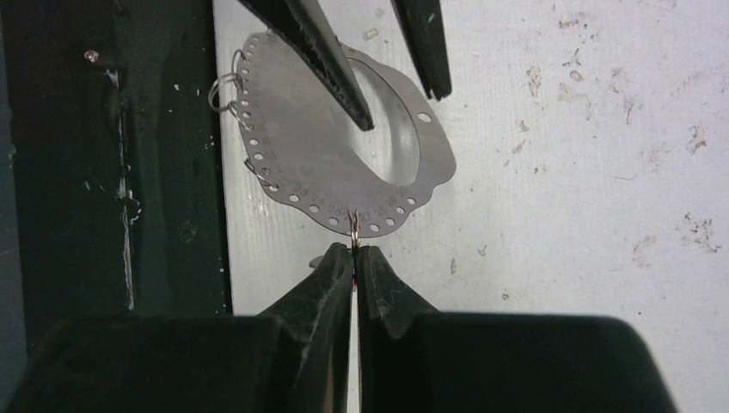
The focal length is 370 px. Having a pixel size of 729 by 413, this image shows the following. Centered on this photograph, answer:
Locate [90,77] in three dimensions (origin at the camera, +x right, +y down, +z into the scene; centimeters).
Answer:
(-18.4, -8.7, 25.0)

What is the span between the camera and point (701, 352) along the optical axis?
0.279 m

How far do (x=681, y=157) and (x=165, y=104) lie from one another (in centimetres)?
37.8

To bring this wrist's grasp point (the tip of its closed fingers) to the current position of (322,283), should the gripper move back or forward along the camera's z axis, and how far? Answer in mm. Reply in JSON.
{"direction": "back", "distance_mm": 49}

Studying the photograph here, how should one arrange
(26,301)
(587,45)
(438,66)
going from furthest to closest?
(587,45), (26,301), (438,66)

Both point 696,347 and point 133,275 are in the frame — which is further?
point 696,347

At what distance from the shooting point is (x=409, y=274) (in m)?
0.265

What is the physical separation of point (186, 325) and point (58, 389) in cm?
1.0

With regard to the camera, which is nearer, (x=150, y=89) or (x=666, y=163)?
(x=150, y=89)

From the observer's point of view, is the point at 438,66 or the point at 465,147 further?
the point at 465,147

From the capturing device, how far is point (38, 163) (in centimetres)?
24.8

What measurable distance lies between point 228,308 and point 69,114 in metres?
0.170

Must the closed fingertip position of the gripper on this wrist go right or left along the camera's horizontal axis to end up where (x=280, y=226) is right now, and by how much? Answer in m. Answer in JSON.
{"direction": "left", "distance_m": 0.053}

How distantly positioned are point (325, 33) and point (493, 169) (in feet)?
0.640

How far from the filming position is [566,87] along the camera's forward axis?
0.894ft

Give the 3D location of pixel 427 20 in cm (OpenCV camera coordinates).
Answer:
(1.9, -5.3, 10.6)

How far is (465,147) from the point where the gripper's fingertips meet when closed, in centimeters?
15.4

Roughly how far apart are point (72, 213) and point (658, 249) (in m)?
0.420

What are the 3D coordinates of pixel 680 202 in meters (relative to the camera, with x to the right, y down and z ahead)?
(0.240, -0.002, 0.278)

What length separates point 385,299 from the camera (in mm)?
89

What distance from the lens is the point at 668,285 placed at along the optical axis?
0.911 feet

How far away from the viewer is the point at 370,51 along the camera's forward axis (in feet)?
0.865

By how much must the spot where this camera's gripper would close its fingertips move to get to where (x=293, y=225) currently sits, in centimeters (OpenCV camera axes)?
(-4.5, -0.4, 11.1)

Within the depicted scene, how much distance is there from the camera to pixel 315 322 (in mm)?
73

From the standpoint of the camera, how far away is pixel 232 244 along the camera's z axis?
0.258 metres

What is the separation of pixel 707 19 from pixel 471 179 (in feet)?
0.721

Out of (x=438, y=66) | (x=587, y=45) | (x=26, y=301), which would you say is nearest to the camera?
(x=438, y=66)
